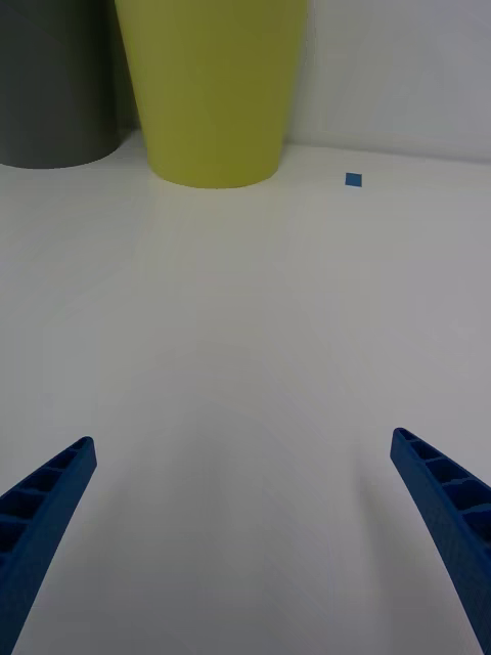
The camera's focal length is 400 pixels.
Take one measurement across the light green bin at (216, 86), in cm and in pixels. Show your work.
True size ≈ 16.3 cm
Opposite edges: (134, 94), (292, 94)
Size in pixels = 292 − 134 = 158 px
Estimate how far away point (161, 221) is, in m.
0.380
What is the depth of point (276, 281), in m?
0.316
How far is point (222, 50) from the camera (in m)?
0.344
